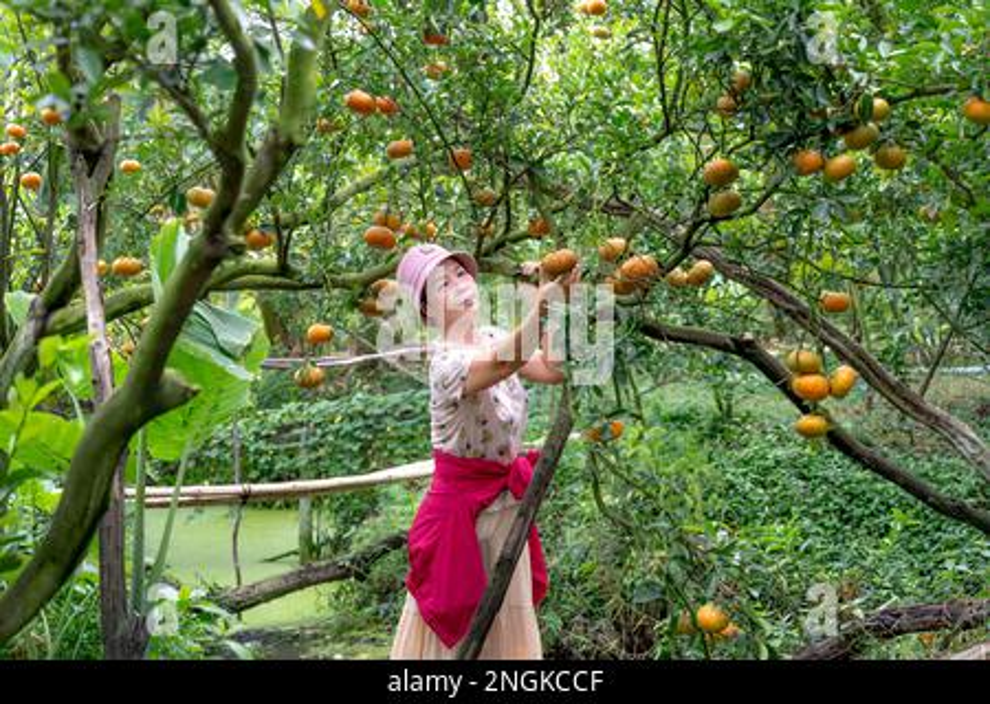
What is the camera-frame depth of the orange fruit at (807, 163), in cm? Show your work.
Opposite edges: (792, 162), (825, 162)
Real span across the view ≈ 5.4 cm
Span in pixels = 825 − 792 = 33 px
Focal length ≈ 1150 px
Depth = focal length × real span ÷ span in pixels = 1150 × 5.4 ÷ 33 = 188.2 cm
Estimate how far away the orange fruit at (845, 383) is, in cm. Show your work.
Opposite edges: (841, 364), (841, 398)
Real span across the view ≈ 6.7 cm
Span in pixels = 398 − 364 = 34 px
Depth = focal length × real span ÷ span in pixels = 1150 × 6.7 ÷ 34 = 226.6 cm
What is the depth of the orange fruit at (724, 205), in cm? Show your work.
Opposite edges: (707, 203), (741, 203)
Real span across the view ≈ 6.3 cm
Span in pixels = 741 − 707 = 34 px
Depth = focal length × real span ÷ span in pixels = 1150 × 6.3 ÷ 34 = 213.1 cm
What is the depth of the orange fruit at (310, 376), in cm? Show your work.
Opposite edges: (294, 376), (325, 376)
Real span across the view ≈ 7.2 cm
Span in pixels = 325 − 294 = 31 px
Depth = focal length × real span ÷ span in pixels = 1150 × 7.2 ÷ 31 = 267.1 cm
